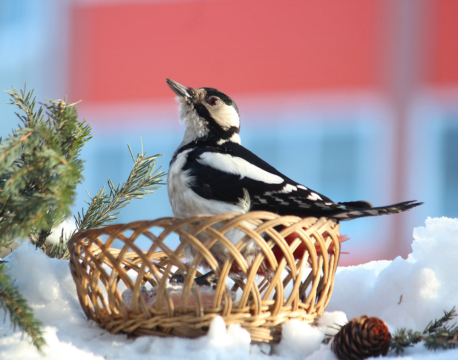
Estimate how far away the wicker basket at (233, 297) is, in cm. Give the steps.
Opposite edges: (69, 265), (334, 279)
True size ≈ 16.4 cm
Apparent size = √((334 − 69)² + (279 − 265)²) = 265 px
Focal length ≈ 4340 px
Depth = focal length × true size / apparent size = 4340 × 16.4 / 265 = 268.6 cm
